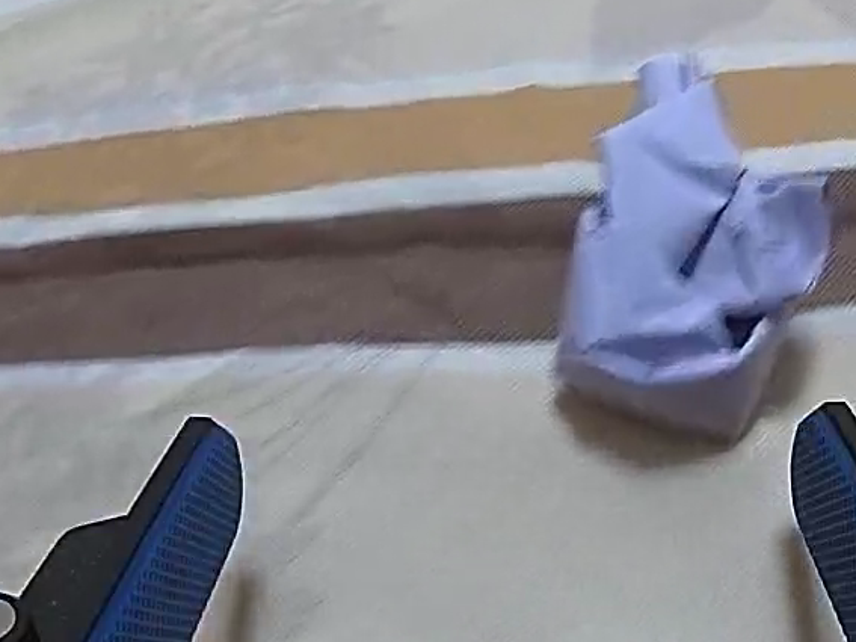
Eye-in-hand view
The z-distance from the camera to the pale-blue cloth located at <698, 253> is 13.6 centimetres.
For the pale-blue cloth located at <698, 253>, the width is 3.5 centimetres.
